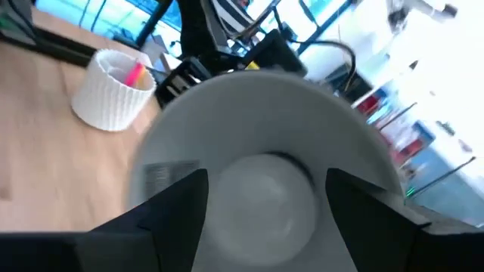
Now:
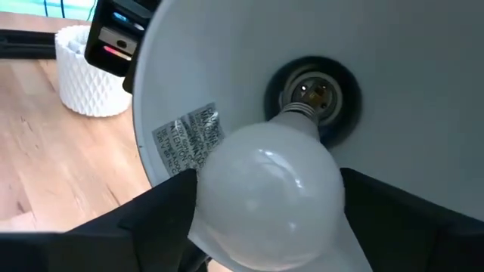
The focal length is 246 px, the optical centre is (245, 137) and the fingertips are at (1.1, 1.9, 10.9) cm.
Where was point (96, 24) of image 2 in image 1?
[174, 72]
